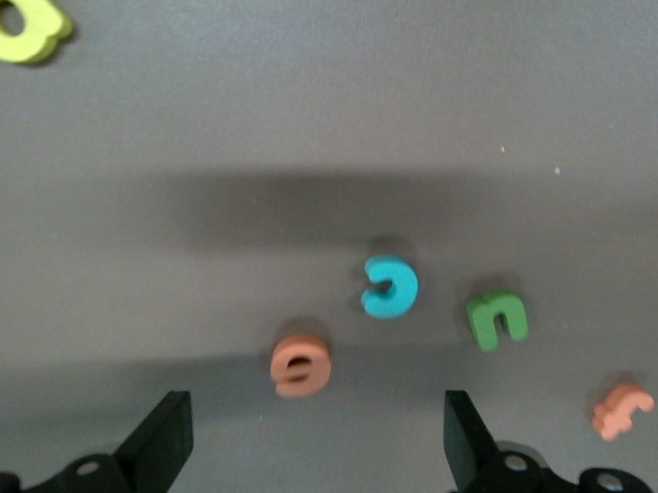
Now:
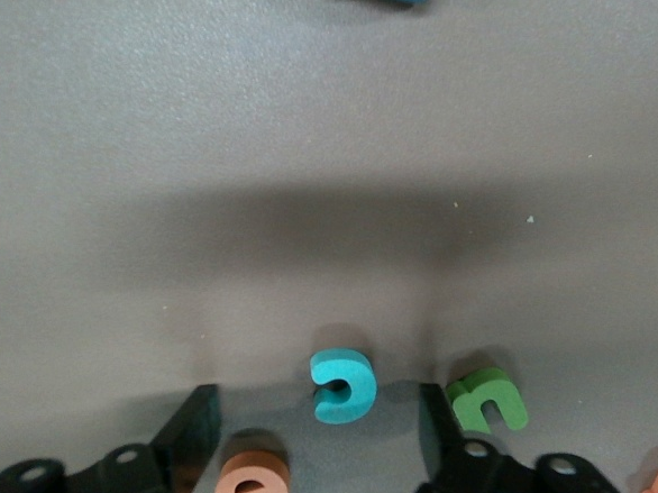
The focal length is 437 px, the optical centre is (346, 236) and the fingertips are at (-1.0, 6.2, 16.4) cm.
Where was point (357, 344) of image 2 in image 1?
[405, 252]
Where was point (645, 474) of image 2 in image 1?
[602, 390]
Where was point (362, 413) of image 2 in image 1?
[403, 311]
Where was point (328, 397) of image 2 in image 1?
[376, 294]
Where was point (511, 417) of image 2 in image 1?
[515, 329]
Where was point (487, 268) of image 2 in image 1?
[517, 206]
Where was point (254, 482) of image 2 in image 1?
[303, 358]
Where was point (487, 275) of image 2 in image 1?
[516, 212]
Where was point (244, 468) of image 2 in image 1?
[296, 345]
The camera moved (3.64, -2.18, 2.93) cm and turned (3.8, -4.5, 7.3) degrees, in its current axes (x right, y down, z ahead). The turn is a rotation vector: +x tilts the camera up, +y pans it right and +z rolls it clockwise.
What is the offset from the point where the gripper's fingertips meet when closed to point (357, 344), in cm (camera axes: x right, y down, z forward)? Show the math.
In image 1: (405, 252)
Lens distortion: small
Corrected for the turn = (405, 252) rotated by (-3.8, 4.5, -7.3) degrees = (444, 272)
Shift in x = 444 - 357 = 87 px
Pixels from centre = 444 - 346 = 98 px
Depth = (focal length * move right - pixels from centre * move ahead) / shift = (437 * 3.64 - 98 * 2.93) / 87 = (1590.68 - 287.14) / 87 = 1303.54 / 87 = 15.0 cm
Right of the camera = (x - centre x) * depth / focal length = (357 - 346) * 15.0 / 437 = 0.4 cm
Down from the camera = (y - centre y) * depth / focal length = (344 - 236) * 15.0 / 437 = 3.7 cm
From the fingertips = (right, down, depth) - fingertips = (0.4, 3.7, 15.0) - (-1.0, 6.2, 16.4) = (1.4, -2.5, -1.4) cm
Between the fingers? no
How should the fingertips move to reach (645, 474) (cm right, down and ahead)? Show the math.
In image 1: (602, 390)
Lens distortion: small
Corrected for the turn = (602, 390) rotated by (-3.8, 4.5, -7.3) degrees = (679, 394)
Shift in y = 394 - 474 = -80 px
Pixels from centre = 394 - 236 = 158 px
Depth = (focal length * move down - pixels from centre * move ahead) / shift = (437 * (-2.18) - 158 * 2.93) / (-80) = (-952.66 - 462.94) / (-80) = -1415.6 / (-80) = 17.7 cm
Right of the camera ~ 12.2 cm
Down from the camera ~ 9.7 cm
From the fingertips = (right, down, depth) - fingertips = (12.2, 9.7, 17.7) - (-1.0, 6.2, 16.4) = (13.2, 3.5, 1.3) cm
Between the fingers? no
